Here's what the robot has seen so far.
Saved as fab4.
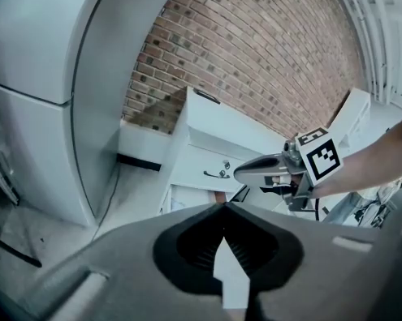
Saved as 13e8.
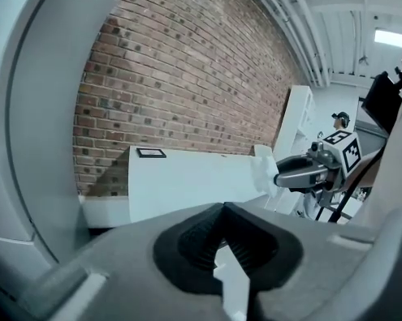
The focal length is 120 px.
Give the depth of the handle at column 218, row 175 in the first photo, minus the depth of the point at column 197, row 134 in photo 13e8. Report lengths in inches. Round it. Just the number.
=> -20
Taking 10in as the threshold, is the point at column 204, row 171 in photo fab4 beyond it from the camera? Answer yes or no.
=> Yes.
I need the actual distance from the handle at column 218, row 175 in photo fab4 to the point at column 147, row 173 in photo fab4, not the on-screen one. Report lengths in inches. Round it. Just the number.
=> 30
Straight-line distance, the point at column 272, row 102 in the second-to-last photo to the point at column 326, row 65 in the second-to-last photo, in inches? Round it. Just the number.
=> 32
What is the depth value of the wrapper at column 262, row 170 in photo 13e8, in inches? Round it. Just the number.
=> 8
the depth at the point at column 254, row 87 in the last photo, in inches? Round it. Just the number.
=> 42
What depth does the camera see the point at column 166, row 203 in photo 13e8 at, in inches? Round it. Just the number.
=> 15
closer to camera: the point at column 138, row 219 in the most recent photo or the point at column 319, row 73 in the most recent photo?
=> point at column 138, row 219 in the most recent photo
